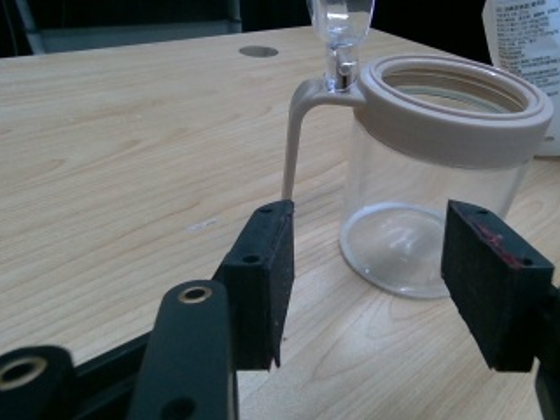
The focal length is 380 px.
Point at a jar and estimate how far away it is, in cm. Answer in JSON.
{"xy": [438, 170], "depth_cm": 14.1}
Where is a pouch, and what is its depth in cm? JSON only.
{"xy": [548, 62], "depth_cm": 26.8}
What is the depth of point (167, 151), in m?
0.270
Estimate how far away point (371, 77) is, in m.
0.151
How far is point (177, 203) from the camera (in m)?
0.226
